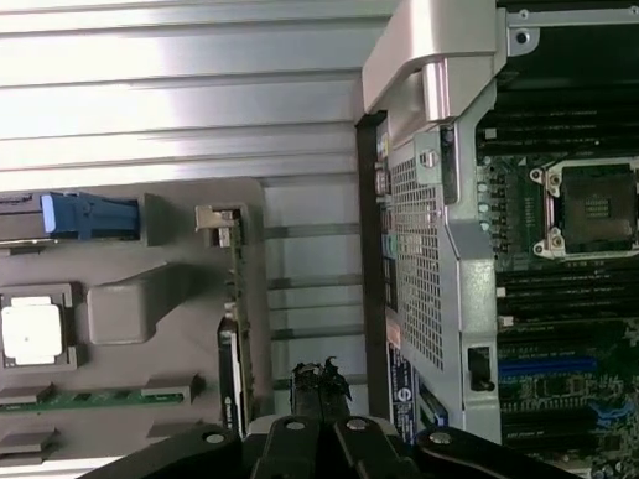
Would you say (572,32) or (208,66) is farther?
(208,66)

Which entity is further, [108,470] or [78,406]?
[78,406]

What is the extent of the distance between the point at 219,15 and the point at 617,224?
341 millimetres

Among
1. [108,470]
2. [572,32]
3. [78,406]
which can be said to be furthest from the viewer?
[78,406]

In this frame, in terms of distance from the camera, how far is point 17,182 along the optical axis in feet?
1.188

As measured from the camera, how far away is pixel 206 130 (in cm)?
37.0

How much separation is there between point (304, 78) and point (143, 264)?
0.615 ft

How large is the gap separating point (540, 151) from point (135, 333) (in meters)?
0.311

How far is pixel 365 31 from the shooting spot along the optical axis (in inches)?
14.78

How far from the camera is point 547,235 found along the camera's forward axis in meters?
0.371

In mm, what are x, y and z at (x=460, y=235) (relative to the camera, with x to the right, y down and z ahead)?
(63, -2, 225)

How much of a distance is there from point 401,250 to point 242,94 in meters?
0.173

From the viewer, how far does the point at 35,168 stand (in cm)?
36.3

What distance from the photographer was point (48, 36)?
1.183 ft

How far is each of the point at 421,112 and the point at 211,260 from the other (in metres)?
0.198

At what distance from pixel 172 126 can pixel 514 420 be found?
0.346 metres

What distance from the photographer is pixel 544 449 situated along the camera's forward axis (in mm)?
380

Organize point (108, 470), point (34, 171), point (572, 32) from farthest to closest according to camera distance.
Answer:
point (34, 171)
point (572, 32)
point (108, 470)

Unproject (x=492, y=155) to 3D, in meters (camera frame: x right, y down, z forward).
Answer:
(0.128, -0.063, 0.369)

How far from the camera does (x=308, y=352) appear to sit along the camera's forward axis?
382 millimetres

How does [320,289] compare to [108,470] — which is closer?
[108,470]

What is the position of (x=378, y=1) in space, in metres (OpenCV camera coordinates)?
(0.045, -0.183, 0.375)

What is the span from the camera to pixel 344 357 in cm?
38.4
